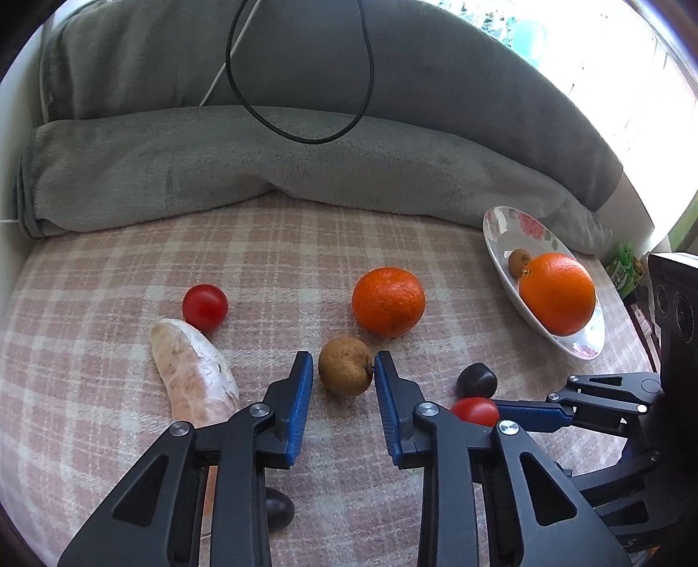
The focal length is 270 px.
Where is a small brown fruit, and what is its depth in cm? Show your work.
Pixel: (345, 371)
Edge pixels: (345, 335), (345, 397)
Span in pixels = 397 − 335 = 62 px
Physical span ≈ 2.9 cm
Distance = focal length × physical span / span in pixels = 270 × 2.9 / 62 = 12.6 cm
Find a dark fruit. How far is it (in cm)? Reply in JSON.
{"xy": [279, 515], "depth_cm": 7.9}
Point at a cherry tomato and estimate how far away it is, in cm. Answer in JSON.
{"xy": [205, 305], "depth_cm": 12.4}
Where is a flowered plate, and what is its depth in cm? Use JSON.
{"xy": [502, 227], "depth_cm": 23.0}
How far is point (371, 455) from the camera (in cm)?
11.4
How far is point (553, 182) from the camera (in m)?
0.260
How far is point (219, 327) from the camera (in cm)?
13.5
